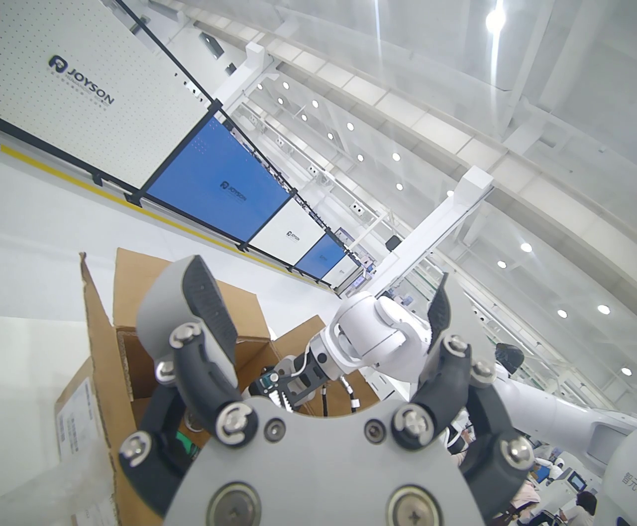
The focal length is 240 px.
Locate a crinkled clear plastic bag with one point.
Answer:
[46,498]

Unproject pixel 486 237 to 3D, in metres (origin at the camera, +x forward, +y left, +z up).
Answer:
(6.429, -4.413, 0.700)

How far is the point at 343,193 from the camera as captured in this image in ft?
25.288

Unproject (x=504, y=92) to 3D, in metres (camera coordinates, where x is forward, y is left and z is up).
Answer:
(4.080, -3.278, 3.131)

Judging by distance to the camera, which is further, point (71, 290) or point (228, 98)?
point (228, 98)

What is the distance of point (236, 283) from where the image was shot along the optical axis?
99.61 inches

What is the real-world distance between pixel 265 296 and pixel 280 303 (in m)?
0.299

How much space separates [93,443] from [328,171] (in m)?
8.234

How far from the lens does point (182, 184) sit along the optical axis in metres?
2.209

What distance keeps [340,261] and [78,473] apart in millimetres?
5342

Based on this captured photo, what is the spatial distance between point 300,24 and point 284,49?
103.1 cm

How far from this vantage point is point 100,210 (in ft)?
5.273

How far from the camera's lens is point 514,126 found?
14.865 ft

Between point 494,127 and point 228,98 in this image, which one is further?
point 228,98

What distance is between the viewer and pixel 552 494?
3.751 metres

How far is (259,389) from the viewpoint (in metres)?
0.283

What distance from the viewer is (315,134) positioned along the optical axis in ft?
26.111

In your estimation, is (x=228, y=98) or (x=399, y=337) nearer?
(x=399, y=337)
